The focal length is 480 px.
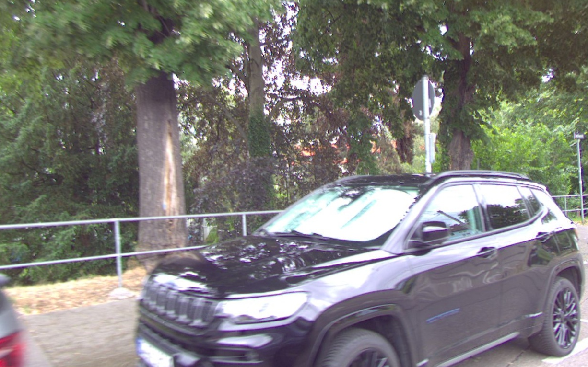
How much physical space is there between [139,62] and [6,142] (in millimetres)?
10981

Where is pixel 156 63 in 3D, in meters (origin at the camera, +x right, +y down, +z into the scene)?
(-1.76, -1.47, 5.95)

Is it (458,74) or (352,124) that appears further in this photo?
(352,124)

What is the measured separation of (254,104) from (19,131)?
6.71m

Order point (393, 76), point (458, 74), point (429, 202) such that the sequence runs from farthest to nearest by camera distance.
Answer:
point (393, 76) → point (458, 74) → point (429, 202)

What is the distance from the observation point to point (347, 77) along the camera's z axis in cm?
1398

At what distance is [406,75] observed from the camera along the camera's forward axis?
1318cm

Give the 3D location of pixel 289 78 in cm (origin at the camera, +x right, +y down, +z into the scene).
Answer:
(-17, -381, 1797)

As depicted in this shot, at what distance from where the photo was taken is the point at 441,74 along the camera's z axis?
42.1 feet

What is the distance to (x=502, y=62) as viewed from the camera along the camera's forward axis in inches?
422

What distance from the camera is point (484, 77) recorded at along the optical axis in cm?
1152

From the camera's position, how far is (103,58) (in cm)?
644

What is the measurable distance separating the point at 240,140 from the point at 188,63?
10611mm

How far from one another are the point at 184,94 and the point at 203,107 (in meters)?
2.73

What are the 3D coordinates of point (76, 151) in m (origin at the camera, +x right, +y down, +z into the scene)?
(-7.70, -1.08, 16.41)

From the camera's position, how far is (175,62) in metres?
6.11

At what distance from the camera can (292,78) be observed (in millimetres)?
18034

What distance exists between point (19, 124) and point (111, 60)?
11378 millimetres

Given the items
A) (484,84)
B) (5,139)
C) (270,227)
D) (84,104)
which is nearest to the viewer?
(270,227)

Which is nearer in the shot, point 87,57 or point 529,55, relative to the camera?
point 87,57

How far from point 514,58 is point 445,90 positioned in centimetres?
166

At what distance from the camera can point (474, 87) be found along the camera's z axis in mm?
11876

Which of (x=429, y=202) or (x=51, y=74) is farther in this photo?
(x=51, y=74)
